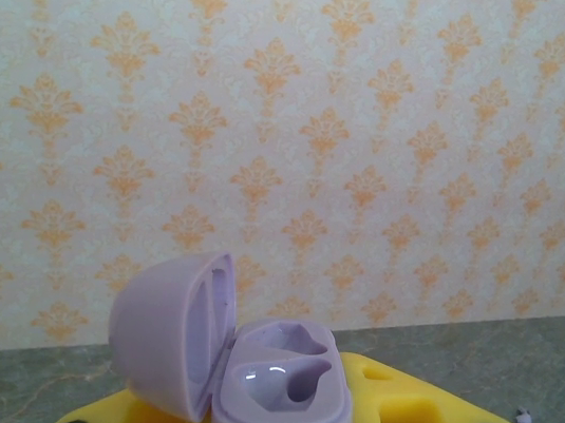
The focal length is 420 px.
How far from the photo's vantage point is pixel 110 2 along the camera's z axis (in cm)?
37.3

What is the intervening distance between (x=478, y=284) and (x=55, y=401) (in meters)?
0.60

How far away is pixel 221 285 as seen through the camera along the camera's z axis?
0.09 metres

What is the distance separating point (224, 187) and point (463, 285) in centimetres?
41.6

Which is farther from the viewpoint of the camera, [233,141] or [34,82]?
[233,141]

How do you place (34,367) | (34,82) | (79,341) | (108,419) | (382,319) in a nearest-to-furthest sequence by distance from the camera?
(108,419) < (34,82) < (34,367) < (79,341) < (382,319)

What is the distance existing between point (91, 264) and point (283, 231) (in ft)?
0.74

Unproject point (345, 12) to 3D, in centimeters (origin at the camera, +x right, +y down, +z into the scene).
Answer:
(6.5, -20.6, 43.5)

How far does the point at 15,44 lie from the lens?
1.198 ft

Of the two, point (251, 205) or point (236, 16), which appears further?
point (251, 205)

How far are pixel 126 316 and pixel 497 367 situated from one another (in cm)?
65.4

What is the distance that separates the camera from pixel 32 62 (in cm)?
37.4

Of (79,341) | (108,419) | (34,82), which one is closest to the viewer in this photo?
(108,419)

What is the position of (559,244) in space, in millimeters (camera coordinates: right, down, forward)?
(449, 53, 674)

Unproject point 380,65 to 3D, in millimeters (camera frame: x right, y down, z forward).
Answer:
(109, -162, 469)

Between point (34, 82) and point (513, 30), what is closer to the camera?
point (34, 82)

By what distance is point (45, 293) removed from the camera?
460 millimetres

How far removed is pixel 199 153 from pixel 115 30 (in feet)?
0.46

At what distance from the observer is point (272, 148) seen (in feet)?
1.55

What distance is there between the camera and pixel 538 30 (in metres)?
0.51

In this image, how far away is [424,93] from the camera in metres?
0.50

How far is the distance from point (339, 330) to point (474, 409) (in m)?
0.56

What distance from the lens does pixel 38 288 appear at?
0.46 m
